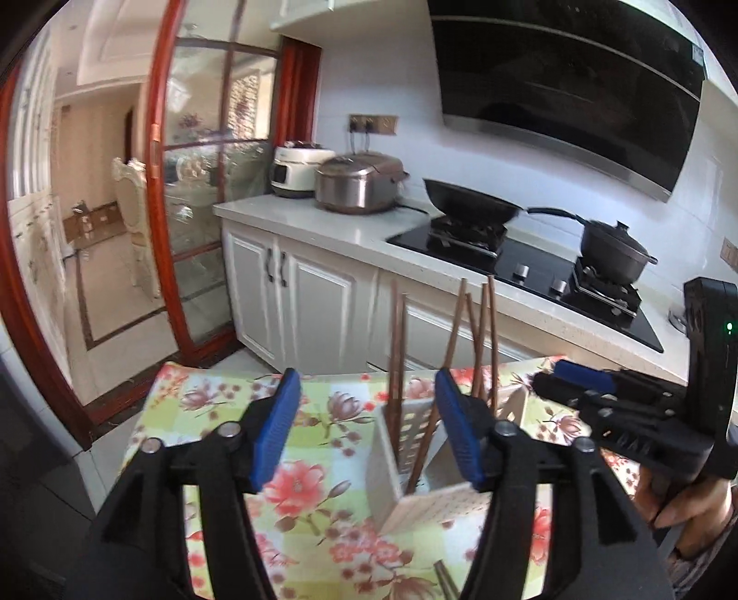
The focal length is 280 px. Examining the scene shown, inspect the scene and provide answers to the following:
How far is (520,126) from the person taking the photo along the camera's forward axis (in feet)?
2.357

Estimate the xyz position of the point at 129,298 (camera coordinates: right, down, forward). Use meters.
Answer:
(-1.947, -0.040, 1.718)

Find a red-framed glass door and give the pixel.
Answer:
(203,185)

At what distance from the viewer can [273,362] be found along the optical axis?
1.233 metres

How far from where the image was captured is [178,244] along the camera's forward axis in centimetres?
105.8

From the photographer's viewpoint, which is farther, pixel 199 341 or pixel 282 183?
pixel 199 341

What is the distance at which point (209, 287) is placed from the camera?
1295 mm

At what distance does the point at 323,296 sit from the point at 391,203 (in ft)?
1.479

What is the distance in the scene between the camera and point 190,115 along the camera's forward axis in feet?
2.735

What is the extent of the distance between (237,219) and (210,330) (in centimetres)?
73.8

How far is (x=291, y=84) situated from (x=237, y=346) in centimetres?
146.2

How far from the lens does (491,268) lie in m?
0.648

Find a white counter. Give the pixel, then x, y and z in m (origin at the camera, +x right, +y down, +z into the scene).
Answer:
[351,231], at (-0.047, -0.204, 0.787)

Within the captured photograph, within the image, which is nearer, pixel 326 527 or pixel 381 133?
pixel 326 527

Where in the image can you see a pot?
[616, 252]

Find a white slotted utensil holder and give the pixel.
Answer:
[406,443]

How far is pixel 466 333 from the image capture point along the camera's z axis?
2.116ft

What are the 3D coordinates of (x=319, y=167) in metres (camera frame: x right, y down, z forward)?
(-0.171, -0.483, 0.923)

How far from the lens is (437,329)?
2.250 ft

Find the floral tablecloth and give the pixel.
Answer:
(323, 508)

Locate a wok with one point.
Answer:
(471, 203)

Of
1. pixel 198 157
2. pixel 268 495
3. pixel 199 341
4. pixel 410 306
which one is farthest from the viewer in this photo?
pixel 199 341

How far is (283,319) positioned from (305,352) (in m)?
0.148
